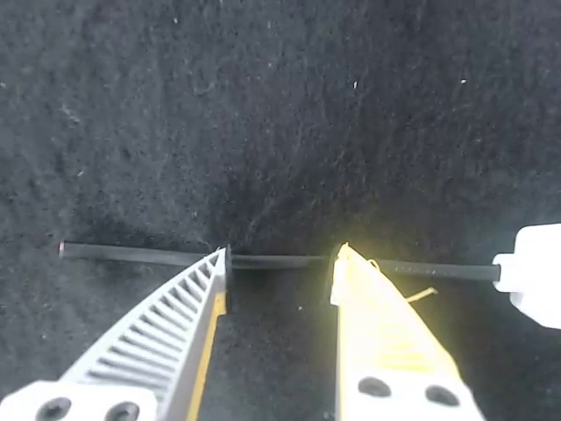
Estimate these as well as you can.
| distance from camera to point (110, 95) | 11.5 centimeters |
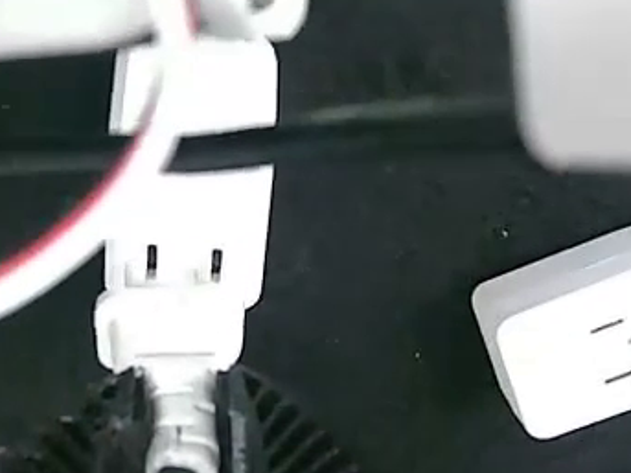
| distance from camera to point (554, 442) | 19.5 centimeters |
